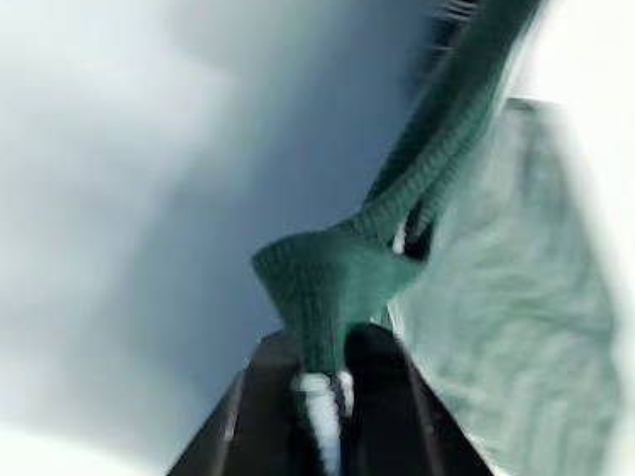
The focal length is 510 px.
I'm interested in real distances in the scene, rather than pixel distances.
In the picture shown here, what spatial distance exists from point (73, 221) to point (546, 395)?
0.882ft

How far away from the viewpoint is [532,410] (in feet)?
0.944

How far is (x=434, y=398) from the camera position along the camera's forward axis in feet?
0.226

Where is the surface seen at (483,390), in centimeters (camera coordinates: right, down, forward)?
(9.0, 8.2, 26.9)

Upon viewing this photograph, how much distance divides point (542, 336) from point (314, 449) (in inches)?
11.39

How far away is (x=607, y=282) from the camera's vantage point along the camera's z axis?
1.196 feet

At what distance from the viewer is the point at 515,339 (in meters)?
0.300

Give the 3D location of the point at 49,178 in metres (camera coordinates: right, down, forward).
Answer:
(-0.086, -0.019, 0.173)

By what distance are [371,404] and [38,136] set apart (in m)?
0.153

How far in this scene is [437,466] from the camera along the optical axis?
0.060 m

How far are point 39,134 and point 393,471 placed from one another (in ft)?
0.532

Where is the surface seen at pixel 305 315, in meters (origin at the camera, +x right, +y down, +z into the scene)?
(-0.002, 0.012, 0.078)

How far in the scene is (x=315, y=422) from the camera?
6.7cm

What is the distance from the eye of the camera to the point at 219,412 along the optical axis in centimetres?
6.9

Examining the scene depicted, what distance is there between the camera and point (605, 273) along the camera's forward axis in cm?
36.7

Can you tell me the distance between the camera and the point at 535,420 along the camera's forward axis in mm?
289
